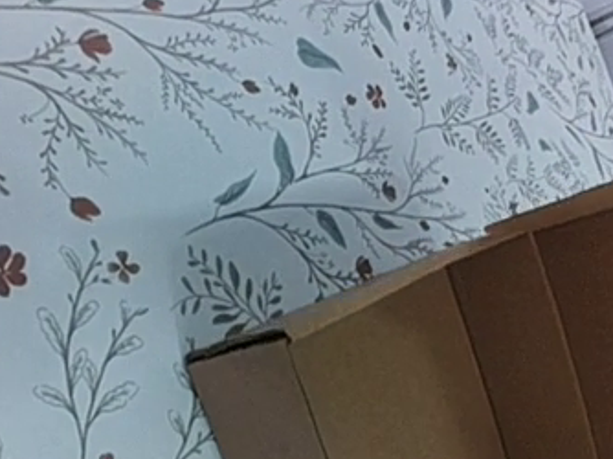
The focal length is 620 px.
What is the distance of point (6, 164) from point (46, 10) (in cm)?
7.4

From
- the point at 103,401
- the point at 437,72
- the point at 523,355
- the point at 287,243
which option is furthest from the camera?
the point at 437,72

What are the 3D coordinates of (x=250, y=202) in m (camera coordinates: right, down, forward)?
(-0.025, -0.012, 0.276)

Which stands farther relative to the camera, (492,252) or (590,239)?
(492,252)

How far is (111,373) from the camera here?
21.0cm

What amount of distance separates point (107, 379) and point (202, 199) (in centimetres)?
8.7

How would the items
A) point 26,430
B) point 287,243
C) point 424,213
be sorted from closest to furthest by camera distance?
1. point 26,430
2. point 287,243
3. point 424,213

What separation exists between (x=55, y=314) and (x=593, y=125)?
57.9cm

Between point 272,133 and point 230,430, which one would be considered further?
point 272,133

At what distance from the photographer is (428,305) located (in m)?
0.334

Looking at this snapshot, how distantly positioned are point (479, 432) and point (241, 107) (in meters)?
0.218

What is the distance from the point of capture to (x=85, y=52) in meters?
0.243

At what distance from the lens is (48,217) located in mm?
212

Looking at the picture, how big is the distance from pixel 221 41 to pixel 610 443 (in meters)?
0.284

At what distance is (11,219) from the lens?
203mm

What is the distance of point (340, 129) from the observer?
33.0cm

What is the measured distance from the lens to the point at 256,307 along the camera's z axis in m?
0.260

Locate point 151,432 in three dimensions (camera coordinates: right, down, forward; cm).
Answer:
(-5.6, 7.3, 21.3)

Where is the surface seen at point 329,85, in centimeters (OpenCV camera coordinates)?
(1.3, -7.9, 33.6)

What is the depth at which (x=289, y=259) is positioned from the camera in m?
0.280

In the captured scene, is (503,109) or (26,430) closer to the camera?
(26,430)

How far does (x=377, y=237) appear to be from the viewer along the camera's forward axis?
1.064ft

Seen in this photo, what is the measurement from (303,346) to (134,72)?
0.139 metres
